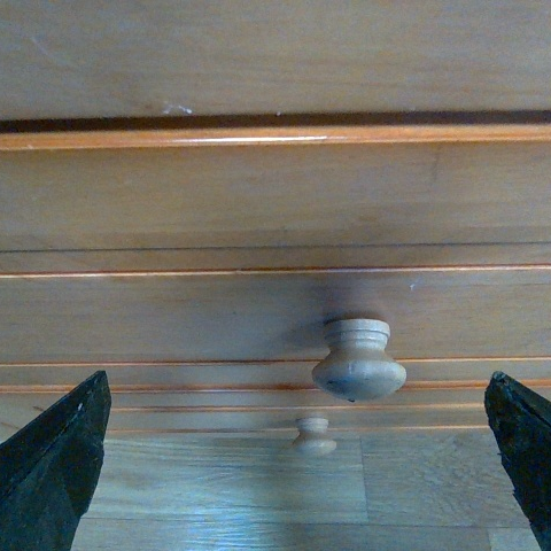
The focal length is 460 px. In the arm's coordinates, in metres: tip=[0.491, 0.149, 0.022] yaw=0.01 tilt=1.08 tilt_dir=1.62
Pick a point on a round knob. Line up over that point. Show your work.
Round knob: at (359, 362)
Spot straight below the gripper: (281, 515)
Offset right in the image ≈ 0.017 m
Offset up in the image ≈ 0.006 m
Image right, in the arm's axes = (cos(yaw), sin(yaw)) = (cos(0.01), sin(0.01)) = (1.000, 0.010)
Image up, in the arm's axes = (-sin(yaw), cos(yaw)) = (-0.010, 1.000)
Move = offset right × image right + offset up × image up = 0.017 × (1.000, 0.010) + 0.006 × (-0.010, 1.000) = (0.017, 0.006) m
New position = tip + move = (0.491, 0.149) + (0.017, 0.006) = (0.508, 0.155) m
Distance to move = √(0.017² + 0.006²) = 0.018 m
Lined up before the move (within 0.02 m)? 0.018 < 0.02, so yes
